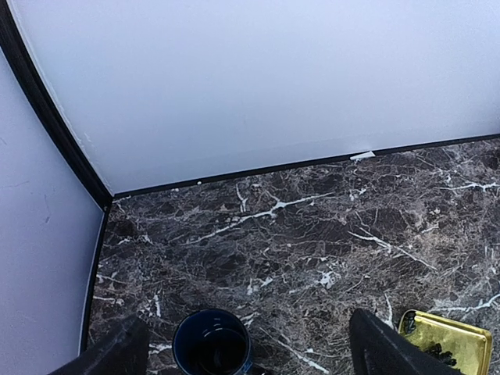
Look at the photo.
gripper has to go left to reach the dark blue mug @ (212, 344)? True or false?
True.
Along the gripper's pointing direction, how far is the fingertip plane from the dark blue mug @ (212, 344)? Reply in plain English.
In the pointing direction, the distance still to close between the jaws and the dark blue mug @ (212, 344) is 14.6 cm.
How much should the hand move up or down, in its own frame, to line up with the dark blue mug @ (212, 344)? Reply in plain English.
The TCP, moving up or down in the gripper frame to center on the dark blue mug @ (212, 344), needs to go 23.9 cm down.
